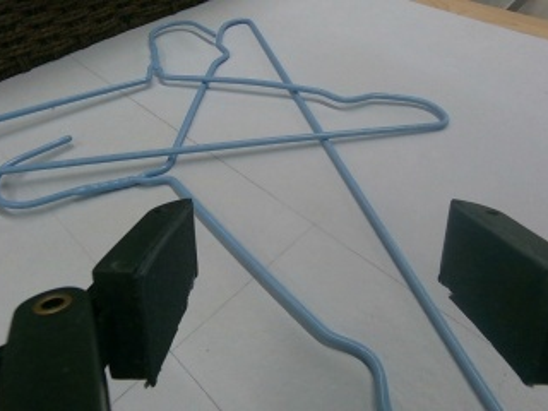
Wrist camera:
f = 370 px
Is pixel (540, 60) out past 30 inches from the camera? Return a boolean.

false

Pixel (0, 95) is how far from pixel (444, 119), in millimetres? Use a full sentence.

The distance from pixel (444, 119) to pixel (0, 95) is 332 millimetres.

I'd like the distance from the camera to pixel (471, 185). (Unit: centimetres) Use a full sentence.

The estimated depth of pixel (471, 185) from the camera is 21.2 centimetres.

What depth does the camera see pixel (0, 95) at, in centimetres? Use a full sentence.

Pixel (0, 95) is at a depth of 29.3 centimetres.

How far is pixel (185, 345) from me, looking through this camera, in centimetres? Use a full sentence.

Measured from the camera, pixel (185, 345) is 15.9 centimetres away.

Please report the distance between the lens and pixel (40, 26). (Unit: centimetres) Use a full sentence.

From the lens, pixel (40, 26) is about 30.7 centimetres away.

